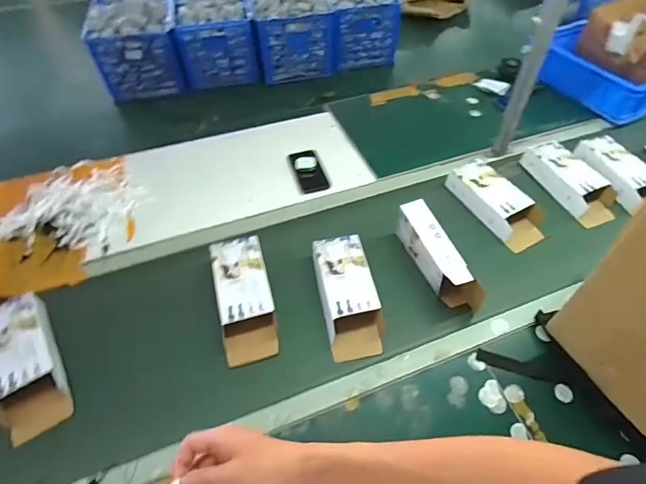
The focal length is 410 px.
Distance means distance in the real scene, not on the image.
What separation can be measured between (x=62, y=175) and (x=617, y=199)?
1362 mm

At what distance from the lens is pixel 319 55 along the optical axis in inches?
93.52

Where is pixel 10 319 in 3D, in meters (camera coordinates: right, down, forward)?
(-0.558, 0.140, 0.763)

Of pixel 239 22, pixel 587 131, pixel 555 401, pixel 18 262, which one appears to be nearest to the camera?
pixel 555 401

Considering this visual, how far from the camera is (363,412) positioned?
2.321 ft

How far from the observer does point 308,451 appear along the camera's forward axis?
0.360m

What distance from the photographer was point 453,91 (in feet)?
4.120

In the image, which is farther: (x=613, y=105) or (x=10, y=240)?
(x=613, y=105)

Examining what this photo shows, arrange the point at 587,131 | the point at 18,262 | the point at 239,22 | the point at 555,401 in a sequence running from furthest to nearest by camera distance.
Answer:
the point at 239,22 > the point at 587,131 > the point at 18,262 > the point at 555,401

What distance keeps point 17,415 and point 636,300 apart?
97.2cm

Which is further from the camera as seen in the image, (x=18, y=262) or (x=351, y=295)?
(x=18, y=262)

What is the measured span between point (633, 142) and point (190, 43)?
2.121 m

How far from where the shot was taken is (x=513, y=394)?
713 mm

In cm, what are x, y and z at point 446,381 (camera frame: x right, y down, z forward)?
(22.0, 24.8, 71.6)

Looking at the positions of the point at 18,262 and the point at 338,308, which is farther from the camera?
the point at 18,262

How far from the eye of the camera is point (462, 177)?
971 mm

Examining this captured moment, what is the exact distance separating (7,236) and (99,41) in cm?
170.0

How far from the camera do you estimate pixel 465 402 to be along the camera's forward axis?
70.0 cm

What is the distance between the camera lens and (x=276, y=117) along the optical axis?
2233 millimetres

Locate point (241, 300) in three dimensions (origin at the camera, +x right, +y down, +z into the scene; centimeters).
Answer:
(-15.4, 11.3, 79.3)

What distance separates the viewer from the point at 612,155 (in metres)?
0.978

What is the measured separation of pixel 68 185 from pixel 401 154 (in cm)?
92.2

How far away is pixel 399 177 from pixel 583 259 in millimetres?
471
